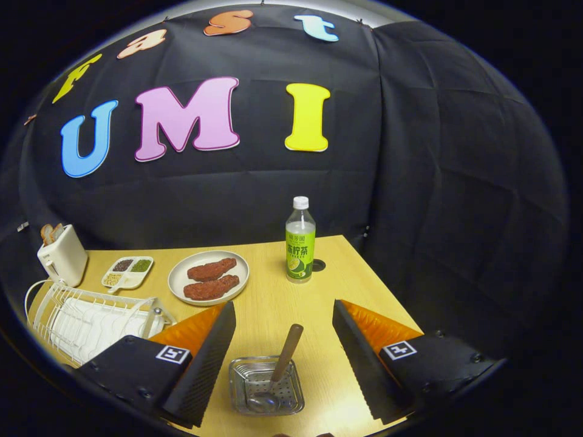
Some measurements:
**Question:** Find the distance between the divided white dish at 128,272 and the camera.
A: 38.1 cm
B: 20.7 cm
**Answer:** A

**Question:** Please report the distance between the lens and the round plate at 177,280.
A: 68.0 cm
B: 39.2 cm
C: 117.8 cm
D: 22.7 cm
**Answer:** B

**Question:** Find the depth of the surface at 289,114.
A: 6.1 cm
B: 58.4 cm
C: 27.4 cm
D: 12.9 cm
**Answer:** B

**Question:** Work out how far the wooden table at 334,260 is from the divided white dish at 128,272.
A: 89.4 cm
B: 56.5 cm
**Answer:** B

**Question:** What's the depth to the wooden table at 334,260?
A: 33.5 cm
B: 49.8 cm
**Answer:** B

